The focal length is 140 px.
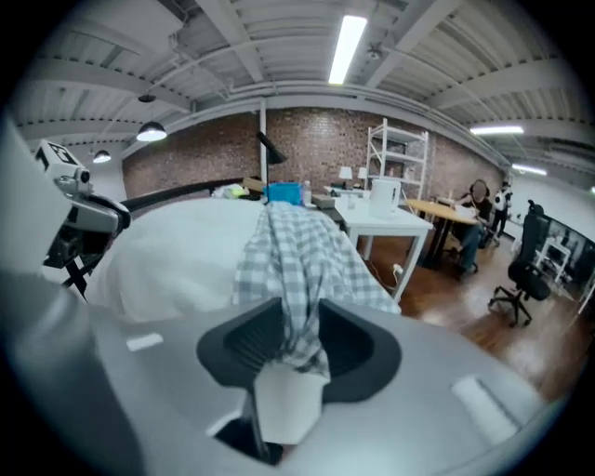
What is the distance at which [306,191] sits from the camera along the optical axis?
1134 mm

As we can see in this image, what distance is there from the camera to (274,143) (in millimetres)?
2579

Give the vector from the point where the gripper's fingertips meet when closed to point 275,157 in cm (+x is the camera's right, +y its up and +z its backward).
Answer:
(-14.9, 54.0, -74.9)

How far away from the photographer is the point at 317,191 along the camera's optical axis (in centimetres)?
290.7

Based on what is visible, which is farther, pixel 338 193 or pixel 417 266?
pixel 338 193

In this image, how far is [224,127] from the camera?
8.080ft

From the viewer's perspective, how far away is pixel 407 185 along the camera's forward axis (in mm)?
2681

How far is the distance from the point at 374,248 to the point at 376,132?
2.17 metres

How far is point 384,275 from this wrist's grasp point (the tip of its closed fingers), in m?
1.69

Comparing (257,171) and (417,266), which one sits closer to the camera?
(417,266)

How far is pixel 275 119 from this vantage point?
238.6cm

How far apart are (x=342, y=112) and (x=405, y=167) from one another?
1816 mm

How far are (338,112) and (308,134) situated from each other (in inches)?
31.49

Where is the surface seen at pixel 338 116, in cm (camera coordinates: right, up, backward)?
(79.5, 231.1, -230.1)

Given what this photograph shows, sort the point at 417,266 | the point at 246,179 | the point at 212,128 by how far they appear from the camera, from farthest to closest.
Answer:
the point at 212,128, the point at 417,266, the point at 246,179

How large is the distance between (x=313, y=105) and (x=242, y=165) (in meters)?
1.95

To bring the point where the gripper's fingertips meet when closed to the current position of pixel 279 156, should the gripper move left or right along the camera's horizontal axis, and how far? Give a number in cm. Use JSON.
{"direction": "left", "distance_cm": 12.5}

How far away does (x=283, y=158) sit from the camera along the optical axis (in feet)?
2.91

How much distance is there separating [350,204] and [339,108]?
2643mm

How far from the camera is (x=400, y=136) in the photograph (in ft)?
6.48

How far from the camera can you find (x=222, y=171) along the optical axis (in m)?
2.84

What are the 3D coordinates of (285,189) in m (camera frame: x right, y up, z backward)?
(-0.107, 0.338, -1.090)

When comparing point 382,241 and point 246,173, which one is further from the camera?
point 246,173

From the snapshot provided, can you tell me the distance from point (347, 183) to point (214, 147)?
3.10m

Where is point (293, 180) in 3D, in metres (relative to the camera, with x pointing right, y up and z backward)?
(-0.126, 1.068, -2.852)

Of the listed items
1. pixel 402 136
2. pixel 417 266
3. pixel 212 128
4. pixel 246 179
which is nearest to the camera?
pixel 246 179

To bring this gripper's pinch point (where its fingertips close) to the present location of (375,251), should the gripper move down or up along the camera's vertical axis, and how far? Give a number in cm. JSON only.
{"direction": "down", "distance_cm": 23.6}
